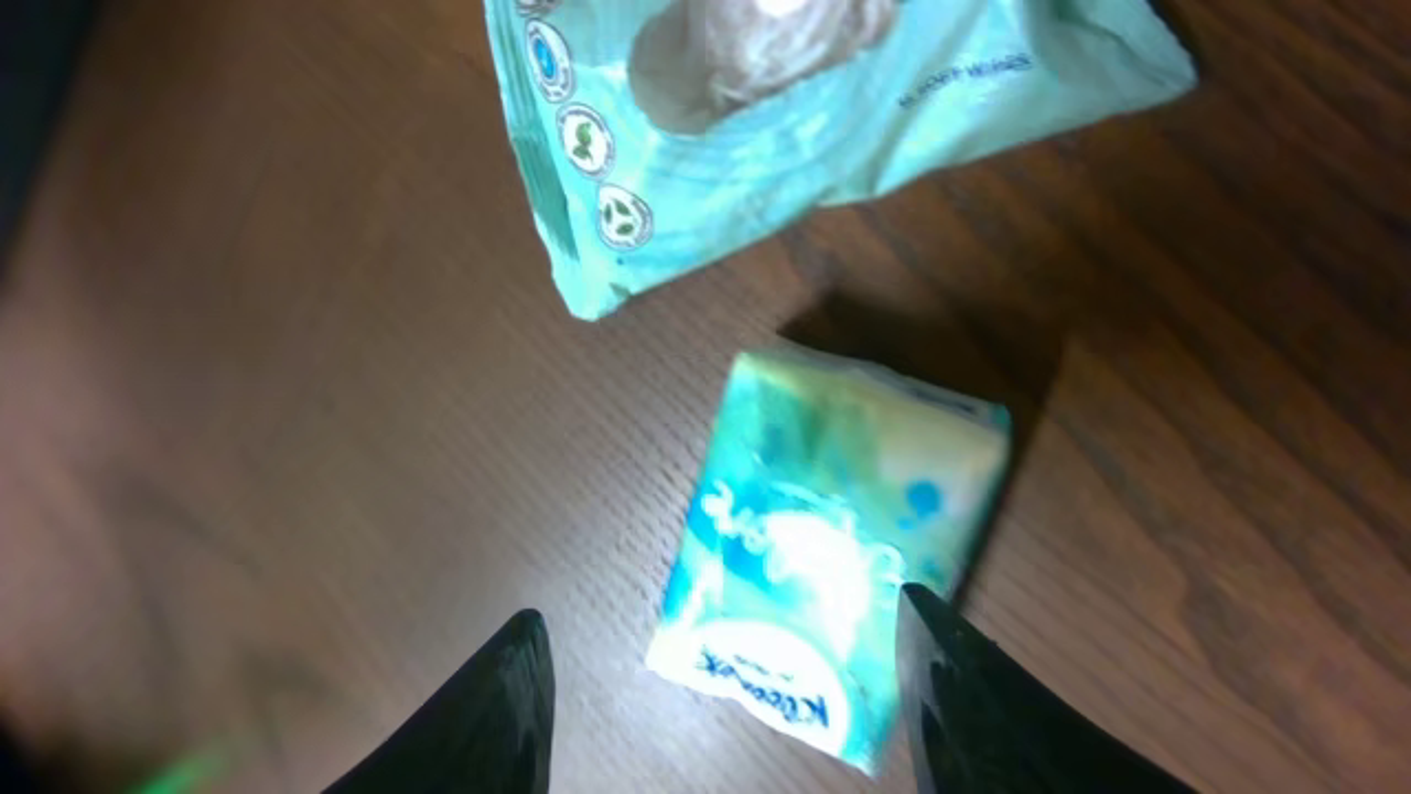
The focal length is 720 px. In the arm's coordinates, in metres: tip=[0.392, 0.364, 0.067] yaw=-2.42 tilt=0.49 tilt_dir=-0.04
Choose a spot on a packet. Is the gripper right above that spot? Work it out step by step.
Packet: pixel (713, 117)
Spot straight below the gripper: (780, 561)
Gap right in the picture ≈ -0.011 m
Gap up in the picture ≈ 0.079 m
Picture right, in the arm's axes = (cos(yaw), sin(yaw)) = (cos(-2.42), sin(-2.42)) = (-0.751, -0.661)
Picture up, in the arm's axes = (-sin(yaw), cos(yaw)) = (0.661, -0.751)
Move = gap right * picture right + gap up * picture up = -0.011 * (-0.751, -0.661) + 0.079 * (0.661, -0.751) = (0.060, -0.052) m
Goal = tip + move = (0.392, 0.364) + (0.060, -0.052) = (0.452, 0.312) m
Distance to move = sqrt(0.060^2 + (-0.052)^2) = 0.079 m
Lined up (within 0.02 m)? 0.079 >= 0.02, so no
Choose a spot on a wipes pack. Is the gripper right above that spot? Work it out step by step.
Wipes pack: pixel (854, 462)
Spot straight below the gripper: (780, 561)
Gap right in the picture ≈ 0.012 m
Gap up in the picture ≈ 0.020 m
Picture right, in the arm's axes = (cos(yaw), sin(yaw)) = (cos(-2.42), sin(-2.42)) = (-0.751, -0.661)
Picture up, in the arm's axes = (-sin(yaw), cos(yaw)) = (0.661, -0.751)
Move = gap right * picture right + gap up * picture up = 0.012 * (-0.751, -0.661) + 0.020 * (0.661, -0.751) = (0.004, -0.023) m
Goal = tip + move = (0.392, 0.364) + (0.004, -0.023) = (0.396, 0.341) m
Distance to move = sqrt(0.004^2 + (-0.023)^2) = 0.023 m
Lined up (within 0.02 m)? 0.023 >= 0.02, so no
